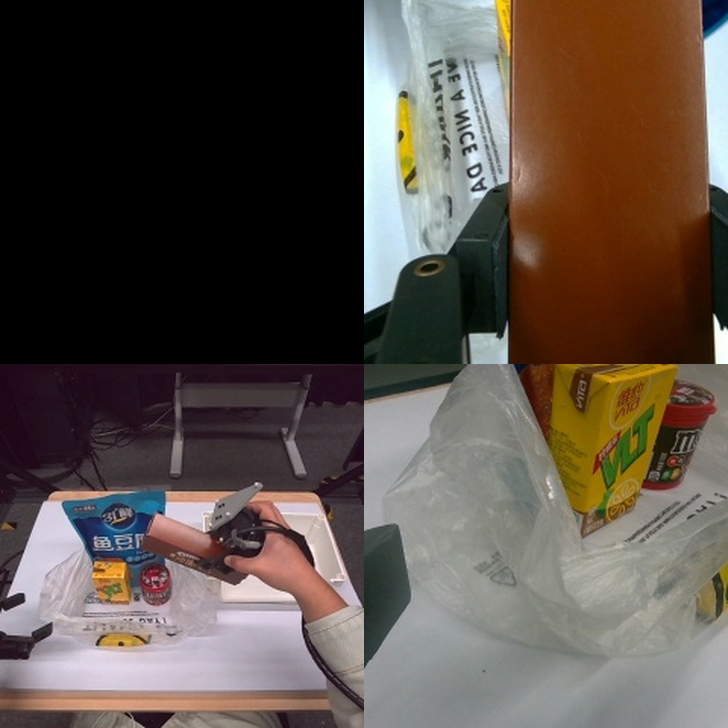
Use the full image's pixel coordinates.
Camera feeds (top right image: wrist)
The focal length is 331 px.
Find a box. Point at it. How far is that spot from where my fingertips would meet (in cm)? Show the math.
Where the fingertips would meet: at (599, 201), depth: about 11.2 cm
Box: at (609, 114), depth: about 7.9 cm
Forward = object depth - fingertip depth = 7.9 - 11.2 = -3.3 cm
Right of the fingertips: about 0.0 cm
Down from the fingertips: about -2.3 cm
Straight-line distance = sqrt(forward^2 + right^2 + down^2) = sqrt((-3.3)^2 + 0.0^2 + (-2.3)^2) = 4.0 cm
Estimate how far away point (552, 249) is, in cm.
7.8
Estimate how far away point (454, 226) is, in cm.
25.8
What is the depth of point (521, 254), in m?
0.08
